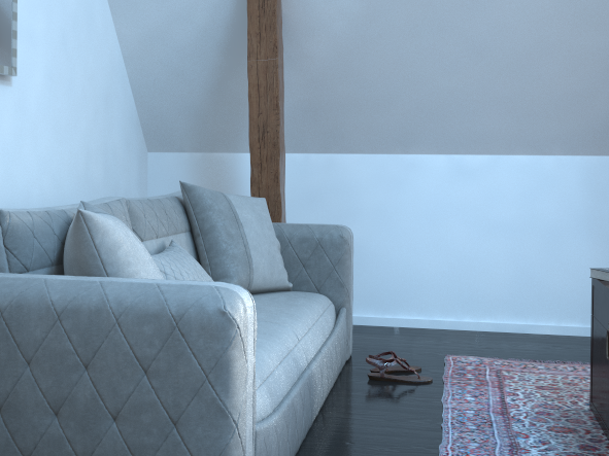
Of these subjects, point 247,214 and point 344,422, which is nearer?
point 344,422

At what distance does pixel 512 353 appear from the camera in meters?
4.46

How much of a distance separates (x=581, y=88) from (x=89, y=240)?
10.3 ft

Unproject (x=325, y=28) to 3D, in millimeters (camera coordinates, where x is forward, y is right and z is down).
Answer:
(4535, 103, -999)

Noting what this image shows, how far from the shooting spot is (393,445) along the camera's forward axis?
2964mm

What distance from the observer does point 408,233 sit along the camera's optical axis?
507 centimetres

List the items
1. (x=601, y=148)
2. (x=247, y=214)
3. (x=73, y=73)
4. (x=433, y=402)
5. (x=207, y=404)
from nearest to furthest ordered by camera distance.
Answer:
(x=207, y=404) → (x=433, y=402) → (x=247, y=214) → (x=73, y=73) → (x=601, y=148)

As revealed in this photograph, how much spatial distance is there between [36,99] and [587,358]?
109 inches

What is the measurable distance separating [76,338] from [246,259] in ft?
5.83

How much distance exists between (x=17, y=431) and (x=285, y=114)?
3158mm

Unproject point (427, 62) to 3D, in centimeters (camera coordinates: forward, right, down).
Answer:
(461, 61, -84)

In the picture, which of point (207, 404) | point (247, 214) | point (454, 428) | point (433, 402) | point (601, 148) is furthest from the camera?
point (601, 148)

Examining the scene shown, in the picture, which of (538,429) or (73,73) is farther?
(73,73)

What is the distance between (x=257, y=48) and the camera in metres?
4.40

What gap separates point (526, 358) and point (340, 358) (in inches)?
39.2

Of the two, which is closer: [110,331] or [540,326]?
[110,331]

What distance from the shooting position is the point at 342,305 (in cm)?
412

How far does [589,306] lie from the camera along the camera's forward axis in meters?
4.95

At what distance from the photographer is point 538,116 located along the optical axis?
4.76 m

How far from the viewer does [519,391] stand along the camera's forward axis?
3692mm

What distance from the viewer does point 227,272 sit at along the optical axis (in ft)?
12.1

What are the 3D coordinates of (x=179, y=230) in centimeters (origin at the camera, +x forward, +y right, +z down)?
(367, -50, 1)

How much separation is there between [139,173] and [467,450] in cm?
285
